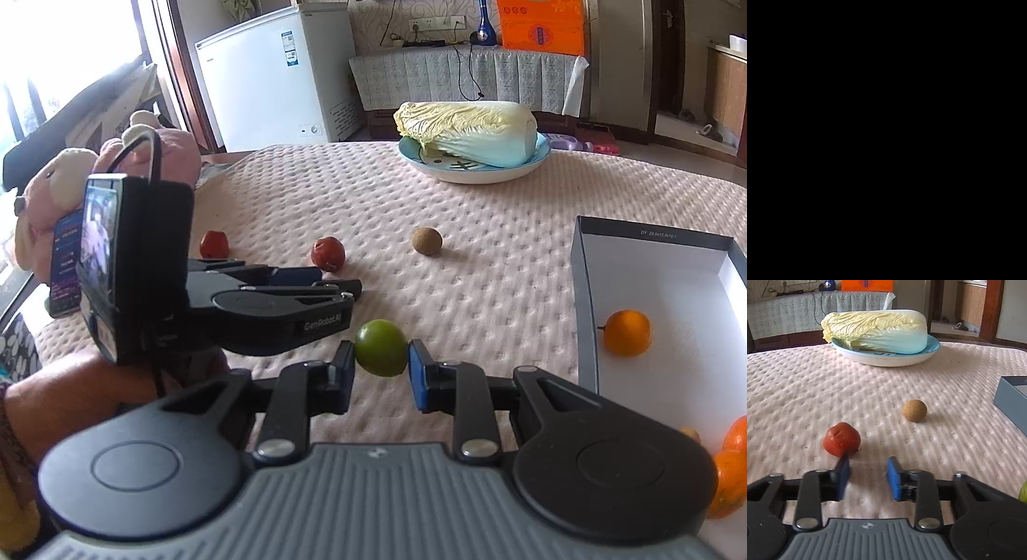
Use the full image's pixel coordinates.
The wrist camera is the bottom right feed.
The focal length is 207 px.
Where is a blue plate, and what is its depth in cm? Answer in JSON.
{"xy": [888, 357], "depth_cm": 29.1}
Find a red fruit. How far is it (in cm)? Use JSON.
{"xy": [842, 439], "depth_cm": 16.5}
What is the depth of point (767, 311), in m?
1.378
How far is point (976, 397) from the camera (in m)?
0.265
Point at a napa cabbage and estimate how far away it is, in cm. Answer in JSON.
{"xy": [878, 328], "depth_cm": 33.1}
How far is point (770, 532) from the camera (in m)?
0.051
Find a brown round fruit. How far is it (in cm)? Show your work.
Location: (914, 411)
Edges: (902, 411), (927, 411)
Size in the image = 927 - 902 = 25 px
Actual size: about 2.7 cm
Depth = focal length * actual size / size in the image = 207 * 2.7 / 25 = 22.4 cm
